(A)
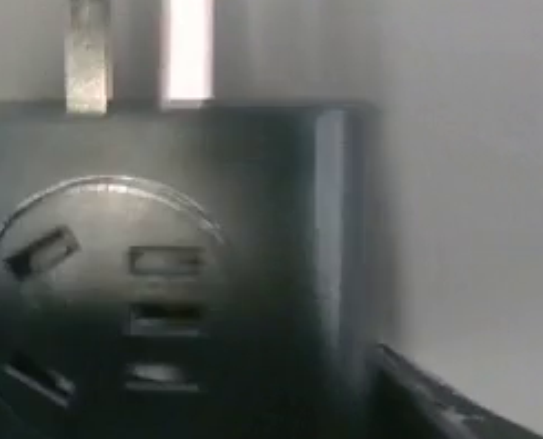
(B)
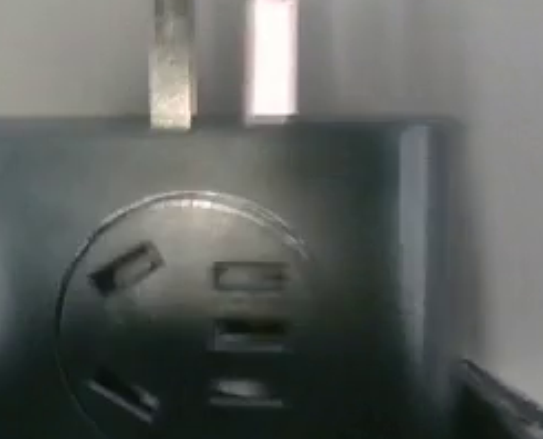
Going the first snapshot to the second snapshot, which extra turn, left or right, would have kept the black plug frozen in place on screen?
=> Right.
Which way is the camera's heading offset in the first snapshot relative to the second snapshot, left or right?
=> Right.
